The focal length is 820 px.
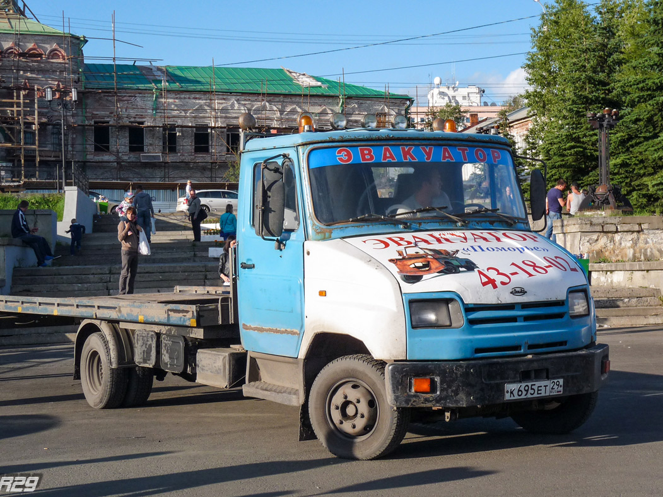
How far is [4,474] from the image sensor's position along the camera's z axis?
236 inches

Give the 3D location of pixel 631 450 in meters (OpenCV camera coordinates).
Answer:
(2.28, 1.54, 6.24)

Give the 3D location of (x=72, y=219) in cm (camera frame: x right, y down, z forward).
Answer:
(-750, -83, 2367)

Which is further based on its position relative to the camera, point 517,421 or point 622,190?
point 622,190

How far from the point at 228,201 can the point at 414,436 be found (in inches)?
1326

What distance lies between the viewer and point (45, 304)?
943cm

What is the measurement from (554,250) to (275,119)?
45.7m

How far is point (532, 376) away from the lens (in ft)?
19.2

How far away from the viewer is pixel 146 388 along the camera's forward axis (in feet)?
29.3

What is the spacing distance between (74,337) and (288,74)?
47.3 m

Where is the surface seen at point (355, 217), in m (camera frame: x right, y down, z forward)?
(0.19, -0.25, 6.45)

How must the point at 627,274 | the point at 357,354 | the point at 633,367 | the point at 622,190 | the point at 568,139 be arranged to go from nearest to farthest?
the point at 357,354 → the point at 633,367 → the point at 627,274 → the point at 622,190 → the point at 568,139

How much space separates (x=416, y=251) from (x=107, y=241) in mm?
20223

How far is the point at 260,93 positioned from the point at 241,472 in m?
46.9

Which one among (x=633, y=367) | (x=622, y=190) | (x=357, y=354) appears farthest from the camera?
(x=622, y=190)

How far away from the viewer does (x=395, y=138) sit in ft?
22.2

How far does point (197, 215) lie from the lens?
2497cm

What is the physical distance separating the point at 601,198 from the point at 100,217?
56.8 feet

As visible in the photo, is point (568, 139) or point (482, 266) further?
point (568, 139)

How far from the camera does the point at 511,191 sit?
7.05 metres

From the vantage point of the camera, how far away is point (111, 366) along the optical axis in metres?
8.55

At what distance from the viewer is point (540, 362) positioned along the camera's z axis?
5.85 metres

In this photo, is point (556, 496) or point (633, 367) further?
point (633, 367)
